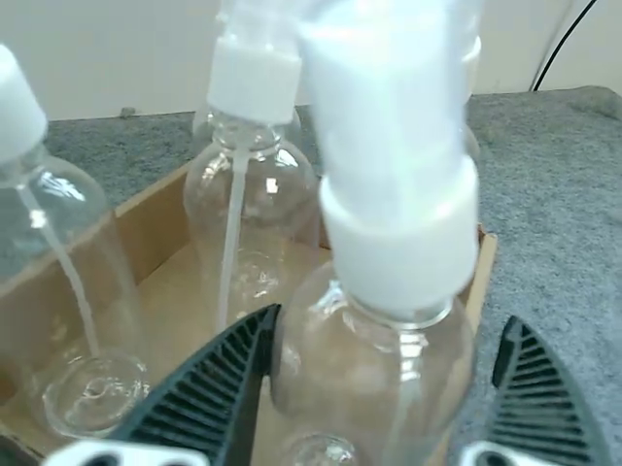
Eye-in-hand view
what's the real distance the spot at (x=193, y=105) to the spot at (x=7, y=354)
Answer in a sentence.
The Euclidean distance from the spot at (x=193, y=105) to the spot at (x=7, y=354) measures 26.6 cm.
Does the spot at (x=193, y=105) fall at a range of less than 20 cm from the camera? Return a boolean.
false
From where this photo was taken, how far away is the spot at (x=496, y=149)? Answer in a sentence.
From where the picture was taken, the spot at (x=496, y=149) is about 34.2 cm away.
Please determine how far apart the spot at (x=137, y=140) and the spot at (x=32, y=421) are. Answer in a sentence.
The segment joining the spot at (x=137, y=140) and the spot at (x=32, y=421) has a length of 22.2 cm.
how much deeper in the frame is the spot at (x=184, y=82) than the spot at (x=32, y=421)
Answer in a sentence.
With the spot at (x=32, y=421) set to zero depth, the spot at (x=184, y=82) sits at 20.2 cm.
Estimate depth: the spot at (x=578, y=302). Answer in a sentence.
Along the camera's viewing axis, the spot at (x=578, y=302) is 21.7 cm out.
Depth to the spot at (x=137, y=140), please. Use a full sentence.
The distance from the camera to the spot at (x=137, y=140) comes out to 32.8 cm.
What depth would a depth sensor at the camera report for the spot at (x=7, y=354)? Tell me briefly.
The depth of the spot at (x=7, y=354) is 15.4 cm.
